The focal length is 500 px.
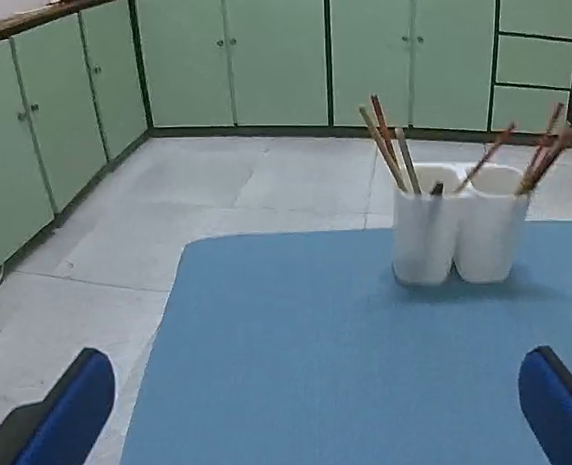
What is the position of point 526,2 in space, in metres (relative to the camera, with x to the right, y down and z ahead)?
(0.999, -0.964, 1.740)

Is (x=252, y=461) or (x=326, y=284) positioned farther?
(x=326, y=284)

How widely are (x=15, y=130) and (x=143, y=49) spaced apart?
37.64 inches

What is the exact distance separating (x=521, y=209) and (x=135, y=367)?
0.984 metres

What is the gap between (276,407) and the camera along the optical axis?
0.431 meters

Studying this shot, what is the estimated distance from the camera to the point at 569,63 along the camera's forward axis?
5.983ft

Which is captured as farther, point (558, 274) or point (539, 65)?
point (539, 65)

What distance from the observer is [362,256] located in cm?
61.4

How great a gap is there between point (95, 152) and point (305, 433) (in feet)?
6.120

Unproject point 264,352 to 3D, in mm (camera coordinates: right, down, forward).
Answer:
(-22, 121, 491)

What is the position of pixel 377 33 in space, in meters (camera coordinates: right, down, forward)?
(0.385, -0.852, 1.976)

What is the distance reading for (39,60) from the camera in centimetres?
155.1

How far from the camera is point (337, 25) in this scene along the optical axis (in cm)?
199.7

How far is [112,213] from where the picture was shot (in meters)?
1.832

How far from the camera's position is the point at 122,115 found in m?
2.177

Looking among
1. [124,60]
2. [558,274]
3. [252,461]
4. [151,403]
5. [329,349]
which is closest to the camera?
[252,461]

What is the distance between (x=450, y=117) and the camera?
2109 millimetres

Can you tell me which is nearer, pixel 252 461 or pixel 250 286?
pixel 252 461

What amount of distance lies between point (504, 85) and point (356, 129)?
715mm

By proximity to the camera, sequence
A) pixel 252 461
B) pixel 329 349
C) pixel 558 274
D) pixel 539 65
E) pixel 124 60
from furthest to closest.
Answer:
pixel 124 60, pixel 539 65, pixel 558 274, pixel 329 349, pixel 252 461

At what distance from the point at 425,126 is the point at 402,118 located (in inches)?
4.51

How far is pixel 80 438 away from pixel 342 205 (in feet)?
5.524

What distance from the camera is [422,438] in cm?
38.5
